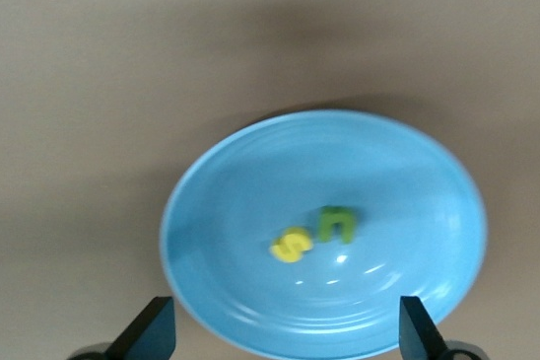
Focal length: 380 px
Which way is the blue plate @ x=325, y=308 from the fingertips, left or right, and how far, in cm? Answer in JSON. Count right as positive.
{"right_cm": 2.0}
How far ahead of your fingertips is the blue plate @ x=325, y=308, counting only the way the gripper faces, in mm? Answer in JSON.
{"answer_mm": 111}
